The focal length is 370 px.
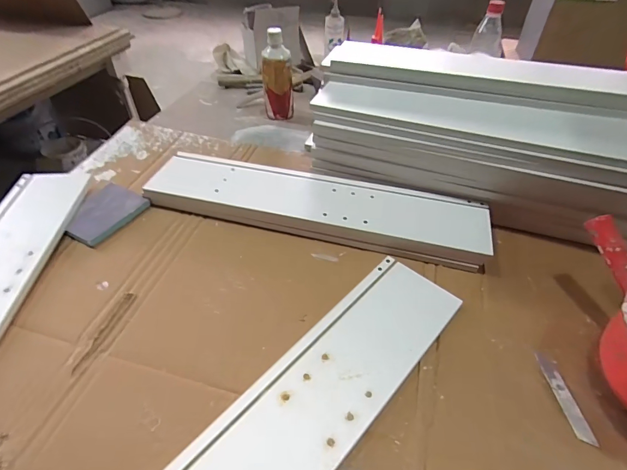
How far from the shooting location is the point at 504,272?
1.805 feet

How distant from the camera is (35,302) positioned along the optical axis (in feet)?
1.62

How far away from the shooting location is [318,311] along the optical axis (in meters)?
0.49

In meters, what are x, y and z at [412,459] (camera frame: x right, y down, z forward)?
(0.099, 0.226, 0.368)

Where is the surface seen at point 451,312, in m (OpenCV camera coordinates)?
(0.180, 0.101, 0.479)

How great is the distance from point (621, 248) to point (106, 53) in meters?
1.69

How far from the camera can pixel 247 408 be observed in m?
0.39

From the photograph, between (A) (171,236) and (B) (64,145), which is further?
(B) (64,145)

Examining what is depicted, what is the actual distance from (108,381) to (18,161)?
5.606ft

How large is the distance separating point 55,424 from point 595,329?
2.119ft

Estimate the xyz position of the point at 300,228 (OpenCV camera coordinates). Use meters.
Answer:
(-0.020, -0.010, 0.586)

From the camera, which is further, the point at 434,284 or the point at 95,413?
the point at 434,284

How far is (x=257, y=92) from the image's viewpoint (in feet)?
3.23

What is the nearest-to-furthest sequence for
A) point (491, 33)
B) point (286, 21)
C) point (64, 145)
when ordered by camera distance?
point (491, 33), point (286, 21), point (64, 145)

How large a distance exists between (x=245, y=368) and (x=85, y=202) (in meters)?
0.42

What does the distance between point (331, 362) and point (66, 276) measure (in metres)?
0.40

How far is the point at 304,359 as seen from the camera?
1.410ft

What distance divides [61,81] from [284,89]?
2.988 feet

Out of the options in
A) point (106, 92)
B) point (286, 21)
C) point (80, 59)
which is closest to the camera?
point (286, 21)

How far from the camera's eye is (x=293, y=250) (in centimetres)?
57.3

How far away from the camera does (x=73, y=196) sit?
0.63 meters

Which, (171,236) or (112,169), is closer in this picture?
(171,236)

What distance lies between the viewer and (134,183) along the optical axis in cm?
68.7
